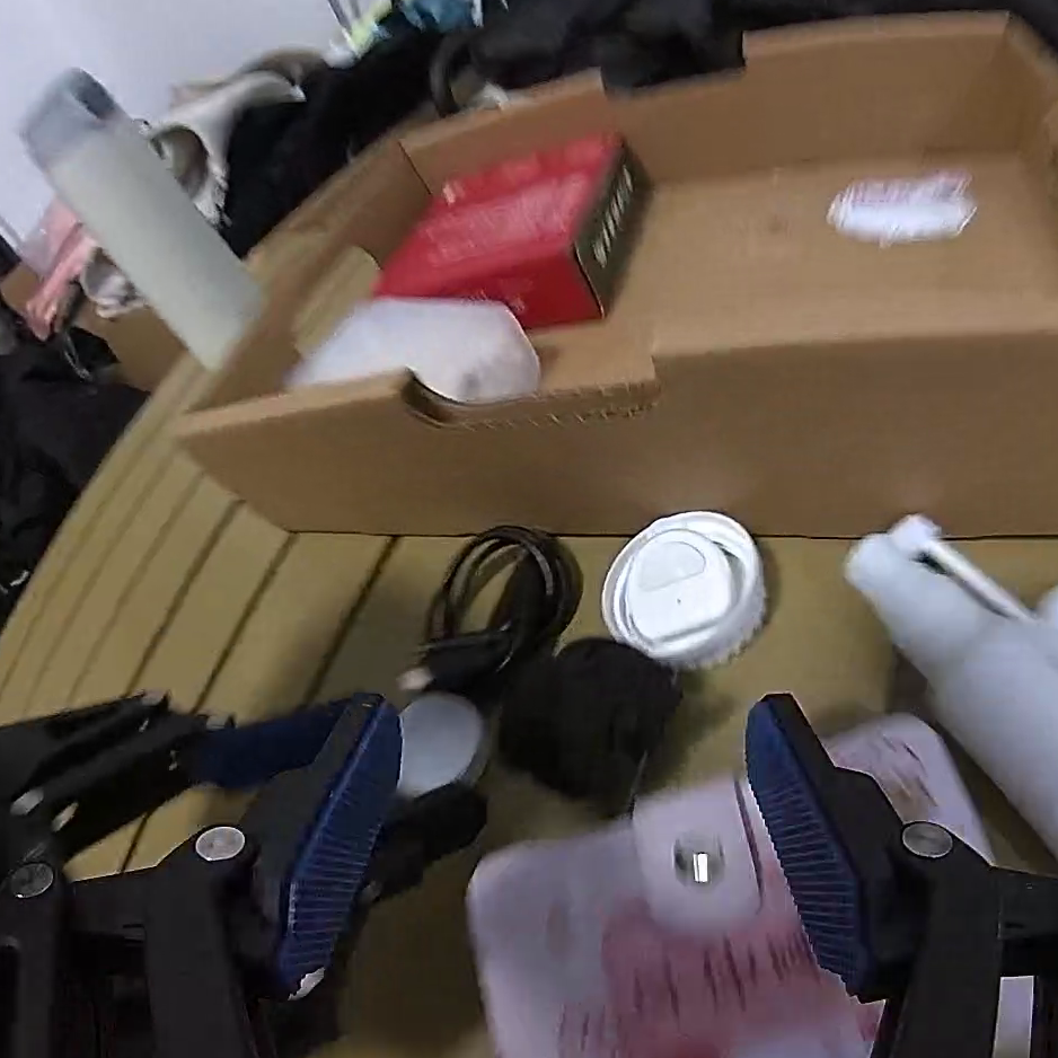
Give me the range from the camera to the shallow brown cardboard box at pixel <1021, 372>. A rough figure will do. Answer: Approximately 0.11 metres.
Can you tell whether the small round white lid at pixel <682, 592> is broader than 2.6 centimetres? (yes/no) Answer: Yes.
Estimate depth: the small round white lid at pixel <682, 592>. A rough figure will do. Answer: Approximately 0.16 metres.
